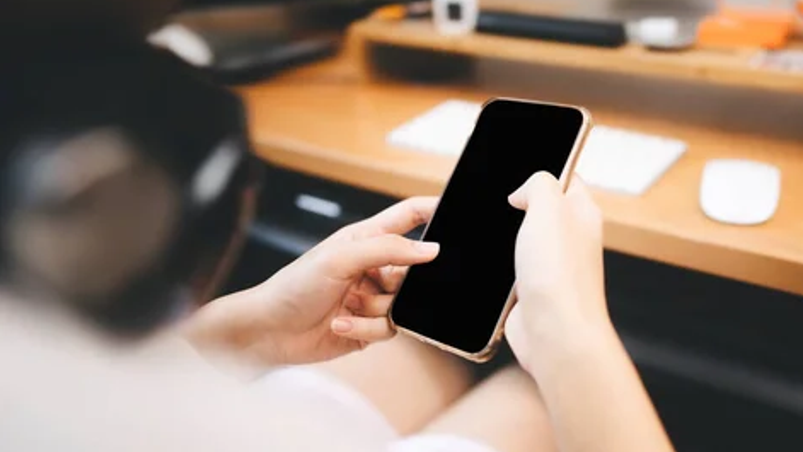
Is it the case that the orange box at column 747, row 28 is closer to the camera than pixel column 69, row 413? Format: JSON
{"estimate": false}
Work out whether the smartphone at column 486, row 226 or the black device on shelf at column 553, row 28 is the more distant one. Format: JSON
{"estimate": "black device on shelf"}
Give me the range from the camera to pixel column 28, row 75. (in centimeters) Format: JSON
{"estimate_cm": 37.9}
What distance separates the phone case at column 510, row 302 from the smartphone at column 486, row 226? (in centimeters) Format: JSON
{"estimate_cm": 4.9}
